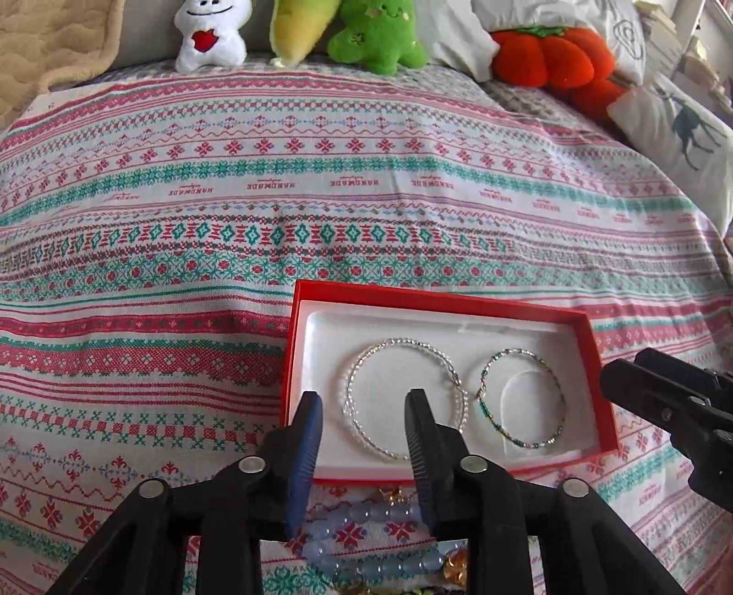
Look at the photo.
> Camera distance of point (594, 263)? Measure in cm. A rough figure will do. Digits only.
30
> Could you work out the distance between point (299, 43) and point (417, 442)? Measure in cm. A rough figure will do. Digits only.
55
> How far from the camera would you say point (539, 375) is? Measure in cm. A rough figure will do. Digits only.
18
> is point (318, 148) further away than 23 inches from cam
No
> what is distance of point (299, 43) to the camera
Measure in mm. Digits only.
391
